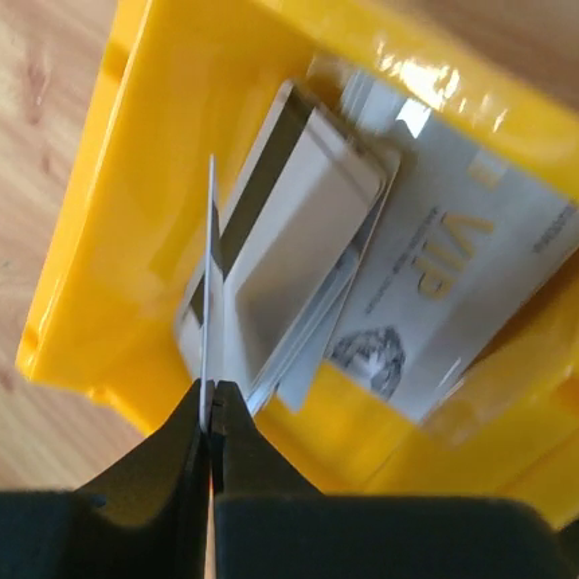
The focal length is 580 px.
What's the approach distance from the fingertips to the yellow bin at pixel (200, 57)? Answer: 49mm
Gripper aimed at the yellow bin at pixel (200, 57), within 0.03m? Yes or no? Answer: no
